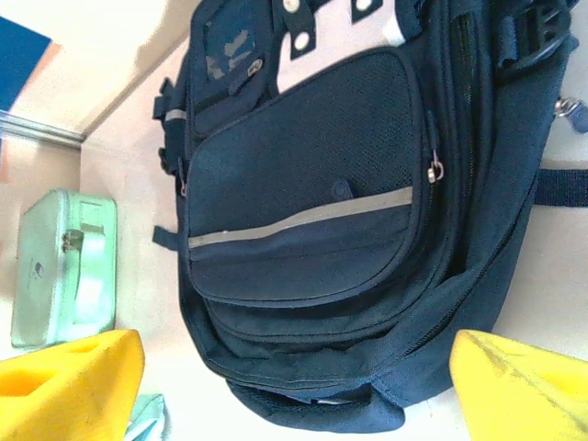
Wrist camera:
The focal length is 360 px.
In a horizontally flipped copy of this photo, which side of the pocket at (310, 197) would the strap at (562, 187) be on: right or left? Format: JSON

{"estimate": "left"}

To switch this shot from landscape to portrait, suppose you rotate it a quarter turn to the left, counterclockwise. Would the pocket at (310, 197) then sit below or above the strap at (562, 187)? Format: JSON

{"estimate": "below"}

